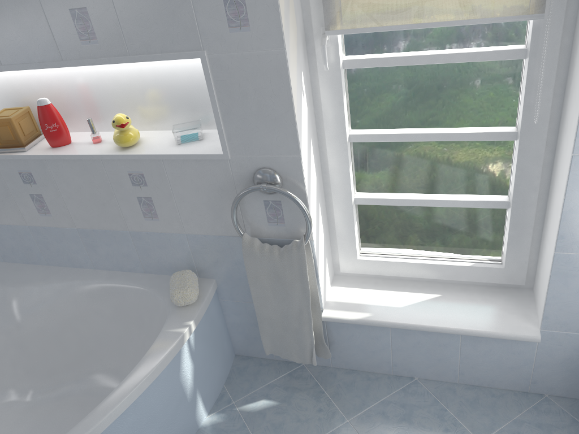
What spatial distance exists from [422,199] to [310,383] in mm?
891

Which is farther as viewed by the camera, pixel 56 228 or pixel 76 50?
pixel 56 228

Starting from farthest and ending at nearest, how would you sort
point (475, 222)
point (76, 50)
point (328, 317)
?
point (328, 317)
point (475, 222)
point (76, 50)

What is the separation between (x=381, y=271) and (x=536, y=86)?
879 millimetres

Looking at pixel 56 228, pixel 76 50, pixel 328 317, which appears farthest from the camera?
pixel 56 228

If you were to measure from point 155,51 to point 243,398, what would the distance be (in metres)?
1.37

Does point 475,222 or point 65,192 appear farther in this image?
point 65,192

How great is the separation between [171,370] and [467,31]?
57.0 inches

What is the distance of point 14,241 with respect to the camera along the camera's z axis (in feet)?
7.31

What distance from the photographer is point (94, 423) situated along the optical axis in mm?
1512

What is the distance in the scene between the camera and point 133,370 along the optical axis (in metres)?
1.67

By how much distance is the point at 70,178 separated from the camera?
191 cm

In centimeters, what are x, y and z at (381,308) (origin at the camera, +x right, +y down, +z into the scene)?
(35, 35, 190)

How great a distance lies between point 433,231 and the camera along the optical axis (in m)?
1.84

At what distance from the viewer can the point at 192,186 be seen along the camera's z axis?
1771mm

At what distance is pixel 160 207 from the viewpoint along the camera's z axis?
1872 millimetres

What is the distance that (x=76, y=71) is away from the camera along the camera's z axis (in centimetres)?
186

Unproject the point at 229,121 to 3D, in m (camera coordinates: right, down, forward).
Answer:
(-0.19, -0.30, 1.58)

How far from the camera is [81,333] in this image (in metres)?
2.16

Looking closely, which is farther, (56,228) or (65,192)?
(56,228)

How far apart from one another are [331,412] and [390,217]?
787mm

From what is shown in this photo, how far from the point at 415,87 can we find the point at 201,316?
43.7 inches

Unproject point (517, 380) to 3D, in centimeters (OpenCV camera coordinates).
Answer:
(85, 61, 187)
